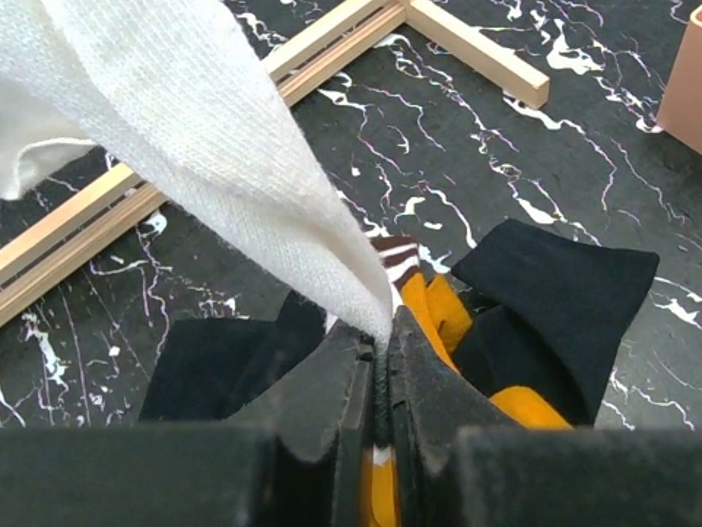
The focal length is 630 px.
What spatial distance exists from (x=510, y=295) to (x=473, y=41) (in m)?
0.20

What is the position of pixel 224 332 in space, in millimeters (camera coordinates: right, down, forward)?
(-74, 40, 381)

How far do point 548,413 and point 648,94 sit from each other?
24.5 cm

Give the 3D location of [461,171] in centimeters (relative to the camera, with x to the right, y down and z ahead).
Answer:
(7.4, -6.1, 41.1)

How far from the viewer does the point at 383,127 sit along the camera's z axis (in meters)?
0.44

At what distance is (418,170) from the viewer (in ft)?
1.37

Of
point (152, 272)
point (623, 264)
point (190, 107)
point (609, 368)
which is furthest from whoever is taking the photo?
point (152, 272)

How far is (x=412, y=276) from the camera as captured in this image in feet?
1.07

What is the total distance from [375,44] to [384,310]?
39.3cm

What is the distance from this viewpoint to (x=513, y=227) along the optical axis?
368 mm

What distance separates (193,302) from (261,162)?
313mm

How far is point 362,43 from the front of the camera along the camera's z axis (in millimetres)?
462

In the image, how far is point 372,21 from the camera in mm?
464

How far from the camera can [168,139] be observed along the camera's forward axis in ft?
0.33

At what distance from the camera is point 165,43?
0.10 m

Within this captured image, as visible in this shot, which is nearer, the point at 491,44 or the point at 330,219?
the point at 330,219

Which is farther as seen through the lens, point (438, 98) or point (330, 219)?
point (438, 98)

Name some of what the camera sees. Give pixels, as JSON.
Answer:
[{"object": "white sock", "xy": [76, 45]}]
